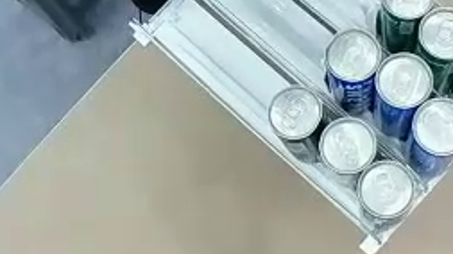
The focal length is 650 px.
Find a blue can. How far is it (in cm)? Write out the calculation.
Pixel: (403, 83)
Edges: (377, 83), (420, 105)
Size in pixels = sqrt((420 - 377)^2 + (105 - 83)^2) = 48 px
Real size: about 4.3 cm
Depth = focal length * real size / size in pixels = 650 * 4.3 / 48 = 58.2 cm
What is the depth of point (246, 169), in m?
0.708
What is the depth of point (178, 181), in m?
0.715
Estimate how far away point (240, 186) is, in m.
0.703
